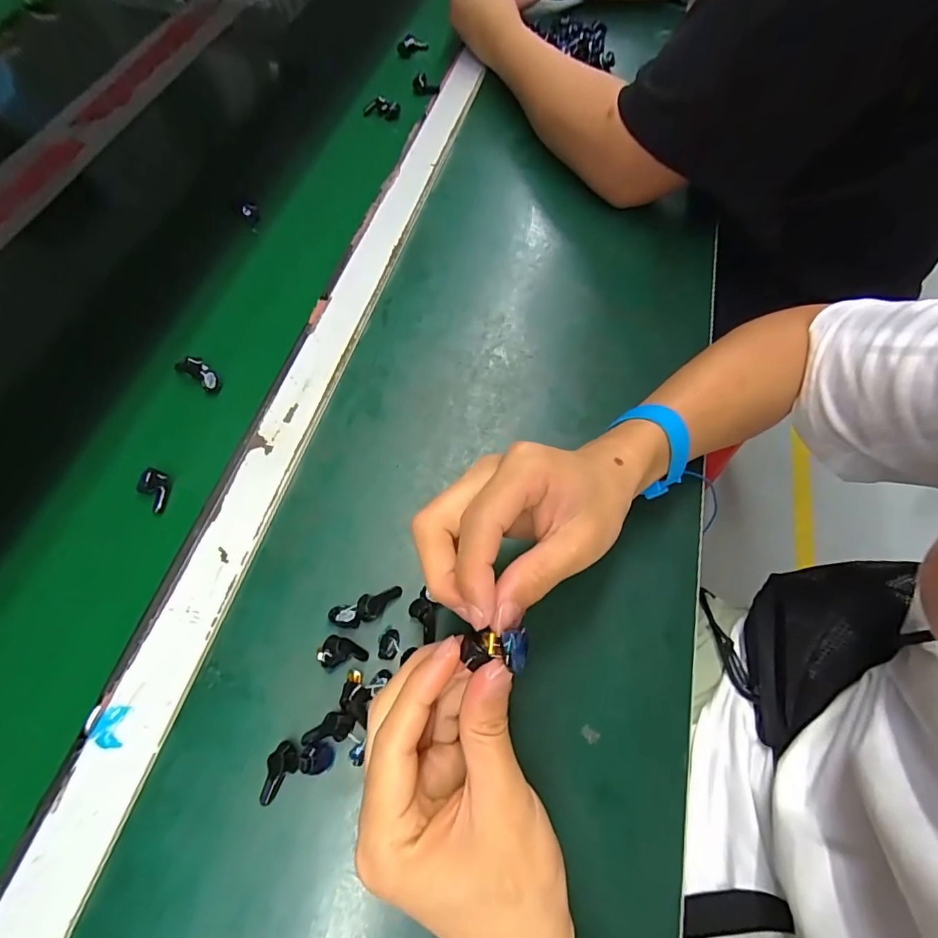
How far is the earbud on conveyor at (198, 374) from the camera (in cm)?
37.5
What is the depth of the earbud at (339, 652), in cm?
28.8
